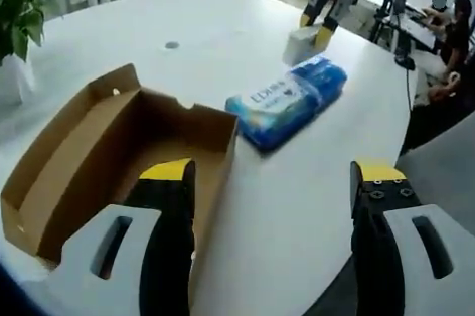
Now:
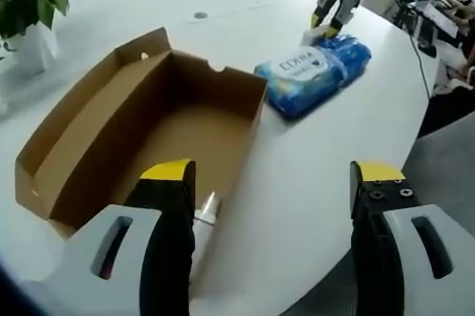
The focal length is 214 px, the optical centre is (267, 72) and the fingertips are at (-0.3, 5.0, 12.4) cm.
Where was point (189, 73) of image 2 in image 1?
[159, 110]
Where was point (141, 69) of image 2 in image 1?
[113, 106]
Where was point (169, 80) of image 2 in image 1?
[140, 116]
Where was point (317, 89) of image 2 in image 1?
[291, 118]
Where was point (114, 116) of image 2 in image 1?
[91, 152]
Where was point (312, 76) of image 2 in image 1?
[285, 107]
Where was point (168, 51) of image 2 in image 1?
[138, 89]
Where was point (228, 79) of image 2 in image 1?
[198, 115]
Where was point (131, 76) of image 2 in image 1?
[104, 112]
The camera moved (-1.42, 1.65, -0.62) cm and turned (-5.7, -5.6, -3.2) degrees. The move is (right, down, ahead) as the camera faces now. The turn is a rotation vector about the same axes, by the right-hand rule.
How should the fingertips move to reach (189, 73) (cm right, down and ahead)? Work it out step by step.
Same point in image 1: (159, 110)
Lens distortion: too large to triangulate
Depth by eye ~ 30.3 cm
Right of the camera ~ -11.6 cm
Down from the camera ~ 0.2 cm
From the fingertips = (right, down, depth) - fingertips = (-11.6, 0.2, 30.3) - (-0.3, 5.0, 12.4) = (-11.3, -4.8, 17.9) cm
Would the fingertips close on that exact spot? no
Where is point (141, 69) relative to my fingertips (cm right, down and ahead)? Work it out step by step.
Same point in image 1: (113, 106)
Lens distortion: too large to triangulate
Depth by eye ~ 27.2 cm
Right of the camera ~ -18.4 cm
Down from the camera ~ -0.4 cm
From the fingertips = (right, down, depth) - fingertips = (-18.4, -0.4, 27.2) - (-0.3, 5.0, 12.4) = (-18.1, -5.4, 14.8) cm
Would the fingertips close on that exact spot? no
